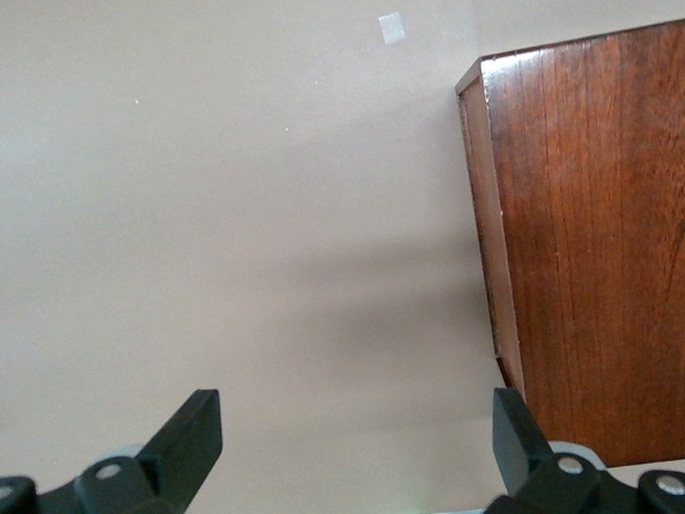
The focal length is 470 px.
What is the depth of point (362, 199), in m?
0.560
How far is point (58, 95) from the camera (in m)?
0.554
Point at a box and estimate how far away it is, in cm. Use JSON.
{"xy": [635, 249], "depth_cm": 34.6}
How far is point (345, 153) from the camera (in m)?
0.550
